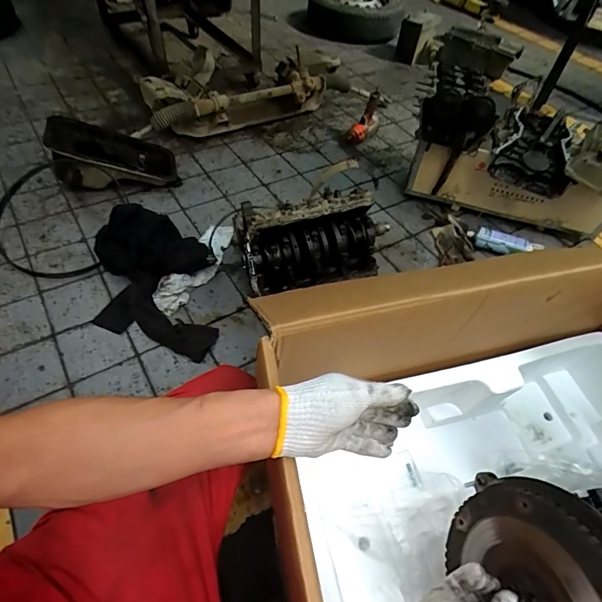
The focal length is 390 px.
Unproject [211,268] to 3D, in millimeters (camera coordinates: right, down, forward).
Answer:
(-258, -95, 1130)

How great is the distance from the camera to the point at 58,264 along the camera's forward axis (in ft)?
3.60

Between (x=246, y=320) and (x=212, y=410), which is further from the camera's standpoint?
(x=246, y=320)

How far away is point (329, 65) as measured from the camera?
1.64 meters

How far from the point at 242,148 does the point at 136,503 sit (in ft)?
4.68

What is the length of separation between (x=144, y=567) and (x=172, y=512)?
61mm

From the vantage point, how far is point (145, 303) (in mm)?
1034

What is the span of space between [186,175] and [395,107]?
106.9 cm

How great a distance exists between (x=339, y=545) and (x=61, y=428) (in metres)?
0.47

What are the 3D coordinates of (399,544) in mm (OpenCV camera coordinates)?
(170, 419, 676)

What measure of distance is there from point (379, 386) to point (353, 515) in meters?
0.37

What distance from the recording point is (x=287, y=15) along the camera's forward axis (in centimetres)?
239.6

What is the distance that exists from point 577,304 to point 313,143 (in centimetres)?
122.6

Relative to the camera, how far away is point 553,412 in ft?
2.85

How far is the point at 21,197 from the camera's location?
4.126 feet

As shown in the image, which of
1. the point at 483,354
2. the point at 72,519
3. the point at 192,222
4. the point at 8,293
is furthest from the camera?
the point at 192,222

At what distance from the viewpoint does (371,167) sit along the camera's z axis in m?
1.52

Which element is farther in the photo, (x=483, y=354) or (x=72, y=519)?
(x=483, y=354)

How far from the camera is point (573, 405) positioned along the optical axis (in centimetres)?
84.3

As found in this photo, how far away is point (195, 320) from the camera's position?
103.4cm

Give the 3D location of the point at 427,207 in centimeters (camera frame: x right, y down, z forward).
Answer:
(45.5, -33.6, 141.0)

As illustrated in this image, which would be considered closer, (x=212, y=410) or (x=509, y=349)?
(x=212, y=410)

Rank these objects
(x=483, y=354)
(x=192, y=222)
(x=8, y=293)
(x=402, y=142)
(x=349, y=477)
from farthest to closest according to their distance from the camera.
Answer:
(x=402, y=142), (x=192, y=222), (x=8, y=293), (x=483, y=354), (x=349, y=477)
